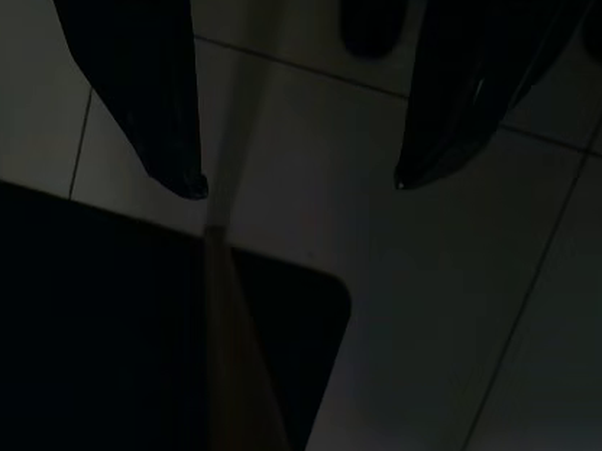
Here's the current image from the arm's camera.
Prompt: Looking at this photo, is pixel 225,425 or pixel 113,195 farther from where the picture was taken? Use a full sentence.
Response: Between pixel 225,425 and pixel 113,195, the one lying at greater depth is pixel 113,195.

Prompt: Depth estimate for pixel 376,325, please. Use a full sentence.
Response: The camera's distance to pixel 376,325 comes out to 0.763 m.

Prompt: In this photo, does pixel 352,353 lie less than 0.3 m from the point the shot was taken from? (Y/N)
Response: N

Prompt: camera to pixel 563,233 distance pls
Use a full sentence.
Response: Looking through the camera, pixel 563,233 is about 0.739 m away.

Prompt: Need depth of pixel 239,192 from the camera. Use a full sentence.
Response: The picture puts pixel 239,192 at a depth of 0.722 m.

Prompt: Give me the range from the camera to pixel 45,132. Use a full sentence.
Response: Pixel 45,132 appears at a camera distance of 0.702 m.

